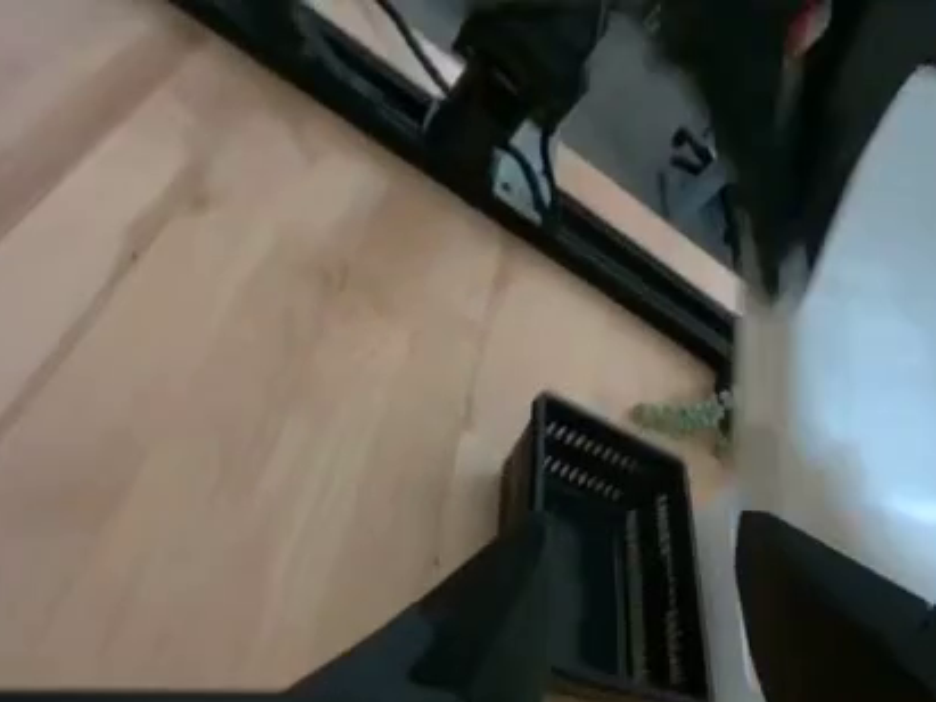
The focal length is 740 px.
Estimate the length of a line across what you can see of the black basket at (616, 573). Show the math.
Real size ≈ 14.5 cm
Opposite edges: (586, 411), (613, 690)
Size in pixels = √((613 − 586)² + (690 − 411)²) = 280 px
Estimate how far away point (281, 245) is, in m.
0.408
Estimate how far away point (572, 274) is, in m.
0.582
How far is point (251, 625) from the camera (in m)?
0.294
